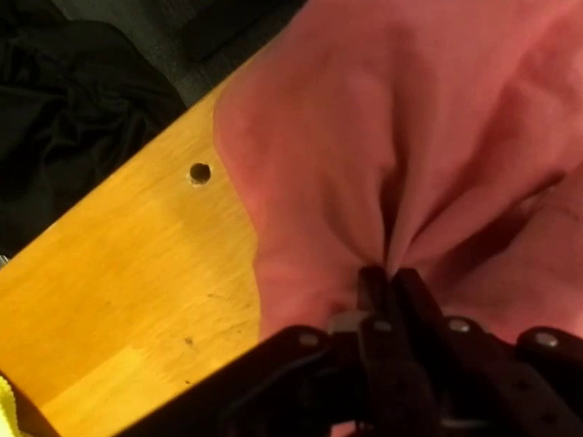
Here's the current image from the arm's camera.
[request] Say the depth of pixel (x=160, y=113).
A) 3493 millimeters
B) 635 millimeters
C) 1979 millimeters
D) 1121 millimeters
[reply] D)
[request] Check which of pixel (x=558, y=400) and pixel (x=498, y=269) is farther from the camera.
A) pixel (x=558, y=400)
B) pixel (x=498, y=269)
[reply] B)
[request] From the camera's point of view, is pixel (x=321, y=57) or pixel (x=56, y=394) farther away?
A) pixel (x=56, y=394)
B) pixel (x=321, y=57)
[reply] A)
[request] Judging from the image, how far is pixel (x=558, y=400) from pixel (x=160, y=113)?
A) 1678 millimeters
B) 2540 millimeters
C) 732 millimeters
D) 1108 millimeters
[reply] D)
